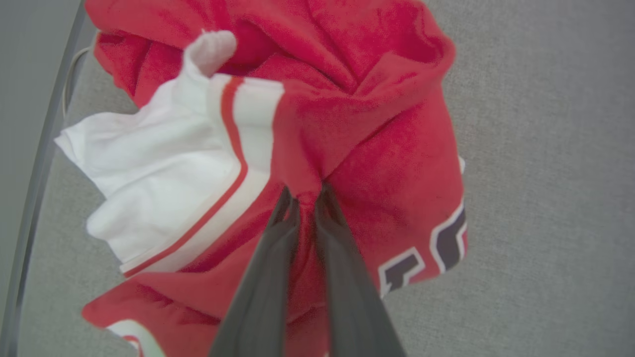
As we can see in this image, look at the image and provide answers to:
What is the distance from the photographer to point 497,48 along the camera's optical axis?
15.2 cm

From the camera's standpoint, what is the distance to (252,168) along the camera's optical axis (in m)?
0.12

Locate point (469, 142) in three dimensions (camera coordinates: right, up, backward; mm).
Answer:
(93, 17, -147)

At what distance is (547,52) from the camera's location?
0.506 ft

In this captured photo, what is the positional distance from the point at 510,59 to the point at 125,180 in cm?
24.1

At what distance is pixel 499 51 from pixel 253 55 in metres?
0.15

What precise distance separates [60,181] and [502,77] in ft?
0.96

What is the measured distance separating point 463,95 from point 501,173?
0.05 metres

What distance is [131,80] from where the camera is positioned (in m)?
0.13

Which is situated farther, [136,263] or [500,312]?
[500,312]

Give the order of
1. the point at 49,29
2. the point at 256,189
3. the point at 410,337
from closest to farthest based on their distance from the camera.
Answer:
the point at 256,189, the point at 410,337, the point at 49,29

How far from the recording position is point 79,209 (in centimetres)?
14.7

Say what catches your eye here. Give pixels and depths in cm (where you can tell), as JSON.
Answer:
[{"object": "white sleeve", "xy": [164, 163], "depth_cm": 12.2}, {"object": "garment", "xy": [376, 148]}]

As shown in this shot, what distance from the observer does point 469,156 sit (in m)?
0.15

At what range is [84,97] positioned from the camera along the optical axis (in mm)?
152

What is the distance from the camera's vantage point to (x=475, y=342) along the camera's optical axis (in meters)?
0.14

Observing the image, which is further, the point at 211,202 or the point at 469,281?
the point at 469,281

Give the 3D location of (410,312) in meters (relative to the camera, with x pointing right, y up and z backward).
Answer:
(0.056, -0.086, -0.143)
